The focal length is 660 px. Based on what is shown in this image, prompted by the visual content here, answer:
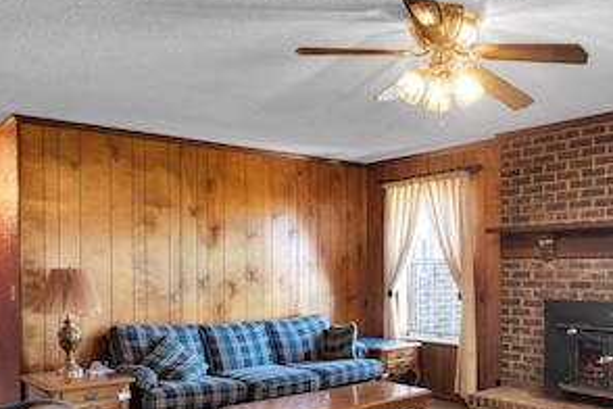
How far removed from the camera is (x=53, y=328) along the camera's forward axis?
5134mm

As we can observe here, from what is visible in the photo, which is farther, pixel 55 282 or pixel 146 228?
pixel 146 228

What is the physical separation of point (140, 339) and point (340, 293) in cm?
230

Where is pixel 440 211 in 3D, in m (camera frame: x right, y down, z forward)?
(1.28, 0.07, 6.09)

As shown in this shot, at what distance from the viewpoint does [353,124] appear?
5175 mm

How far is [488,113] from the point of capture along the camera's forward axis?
483 cm

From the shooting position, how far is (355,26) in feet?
10.2

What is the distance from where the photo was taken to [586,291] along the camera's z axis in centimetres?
471

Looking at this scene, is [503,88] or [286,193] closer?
[503,88]

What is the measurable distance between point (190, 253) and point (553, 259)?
307cm

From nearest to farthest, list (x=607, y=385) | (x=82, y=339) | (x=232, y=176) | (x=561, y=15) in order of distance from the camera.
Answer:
(x=561, y=15), (x=607, y=385), (x=82, y=339), (x=232, y=176)

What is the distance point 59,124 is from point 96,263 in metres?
1.08

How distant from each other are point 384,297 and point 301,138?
195cm

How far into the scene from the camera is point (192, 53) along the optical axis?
362 centimetres

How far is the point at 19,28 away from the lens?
10.9 ft

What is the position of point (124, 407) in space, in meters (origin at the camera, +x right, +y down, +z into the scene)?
(-1.24, 1.42, 4.62)

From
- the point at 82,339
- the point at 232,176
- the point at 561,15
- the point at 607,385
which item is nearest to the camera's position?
the point at 561,15

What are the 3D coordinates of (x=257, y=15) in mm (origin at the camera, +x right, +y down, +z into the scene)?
(-194, -812, 3047)

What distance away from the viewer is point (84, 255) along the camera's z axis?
5.32 metres

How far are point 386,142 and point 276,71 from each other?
7.35 feet

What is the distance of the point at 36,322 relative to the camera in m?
5.07

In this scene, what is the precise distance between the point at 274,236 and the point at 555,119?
281 cm
